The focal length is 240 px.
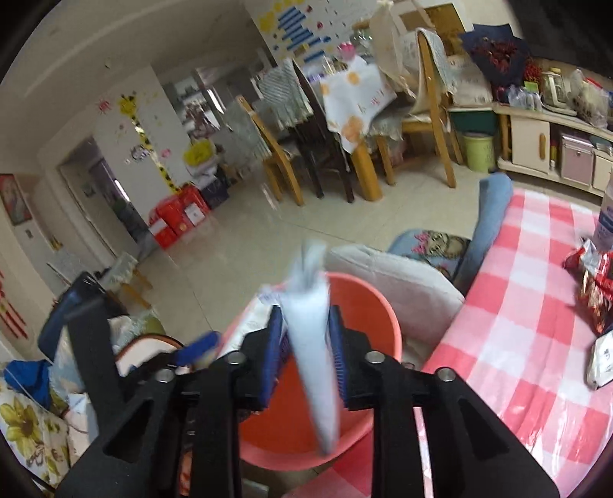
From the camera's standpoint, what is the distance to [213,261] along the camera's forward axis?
1658 mm

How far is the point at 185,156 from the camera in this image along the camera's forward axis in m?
2.547

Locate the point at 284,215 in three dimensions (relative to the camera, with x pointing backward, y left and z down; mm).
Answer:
(-1727, 177, -283)

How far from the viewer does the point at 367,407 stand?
0.210ft

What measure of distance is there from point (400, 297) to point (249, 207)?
2.084m

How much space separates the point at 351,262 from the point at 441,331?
0.172 meters

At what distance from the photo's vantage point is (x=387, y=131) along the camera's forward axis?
1.146m

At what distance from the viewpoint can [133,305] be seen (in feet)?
4.586

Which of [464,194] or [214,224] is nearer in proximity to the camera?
[464,194]

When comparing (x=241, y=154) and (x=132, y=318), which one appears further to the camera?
(x=241, y=154)

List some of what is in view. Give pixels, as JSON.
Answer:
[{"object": "checked desk", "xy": [536, 325]}, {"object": "pale-blue pouch", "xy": [312, 344]}]

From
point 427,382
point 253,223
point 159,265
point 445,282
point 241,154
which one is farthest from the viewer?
point 241,154

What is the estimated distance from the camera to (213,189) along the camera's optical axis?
2737mm

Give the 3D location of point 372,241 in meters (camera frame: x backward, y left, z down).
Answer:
(-1.109, -0.311, -0.057)

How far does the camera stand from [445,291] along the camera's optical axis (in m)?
0.252

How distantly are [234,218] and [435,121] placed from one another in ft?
6.083

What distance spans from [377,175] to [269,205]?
0.943 meters

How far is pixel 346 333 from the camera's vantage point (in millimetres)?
94
